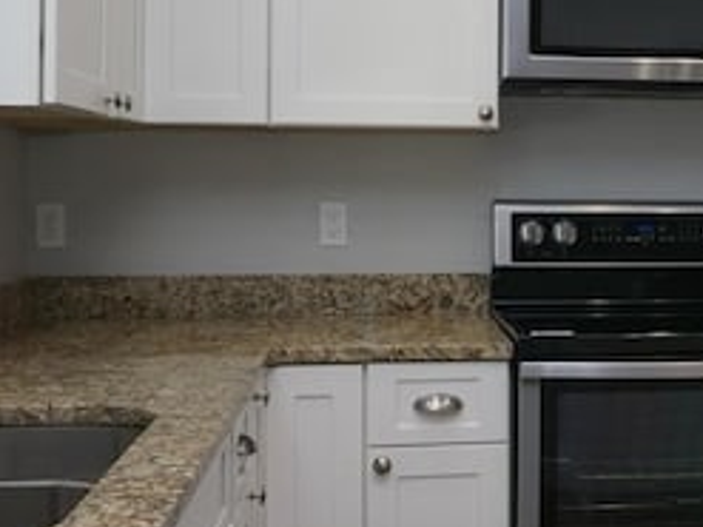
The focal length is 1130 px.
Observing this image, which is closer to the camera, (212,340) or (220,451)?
(220,451)

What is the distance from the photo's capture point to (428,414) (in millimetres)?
2322

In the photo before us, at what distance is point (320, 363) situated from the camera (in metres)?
2.34

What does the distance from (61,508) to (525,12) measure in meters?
1.38

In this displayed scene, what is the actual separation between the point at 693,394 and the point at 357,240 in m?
0.97

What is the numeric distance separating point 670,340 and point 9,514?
1.27 metres

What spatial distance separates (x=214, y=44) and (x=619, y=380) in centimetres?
114

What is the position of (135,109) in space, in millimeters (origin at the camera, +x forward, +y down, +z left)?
(2514, -333, 450)

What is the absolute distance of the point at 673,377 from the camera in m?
2.24

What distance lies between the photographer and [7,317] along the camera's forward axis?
9.02ft

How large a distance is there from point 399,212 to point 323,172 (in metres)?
0.21

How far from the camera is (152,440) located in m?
1.58

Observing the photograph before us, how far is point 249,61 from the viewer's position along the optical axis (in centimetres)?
253

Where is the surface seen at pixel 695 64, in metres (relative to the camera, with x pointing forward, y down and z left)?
(2.37, -0.44, -0.75)

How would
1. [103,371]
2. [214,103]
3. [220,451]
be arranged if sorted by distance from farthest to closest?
[214,103] > [103,371] > [220,451]

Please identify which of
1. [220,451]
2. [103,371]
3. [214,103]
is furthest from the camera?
[214,103]

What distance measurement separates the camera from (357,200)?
287cm

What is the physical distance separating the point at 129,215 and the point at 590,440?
1.28 metres

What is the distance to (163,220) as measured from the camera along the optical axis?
114 inches

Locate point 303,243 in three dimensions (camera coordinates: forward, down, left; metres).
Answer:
(2.89, -0.05, 0.11)

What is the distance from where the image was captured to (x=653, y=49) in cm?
239

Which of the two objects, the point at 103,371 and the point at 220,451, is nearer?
the point at 220,451

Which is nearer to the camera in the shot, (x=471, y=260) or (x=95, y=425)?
(x=95, y=425)
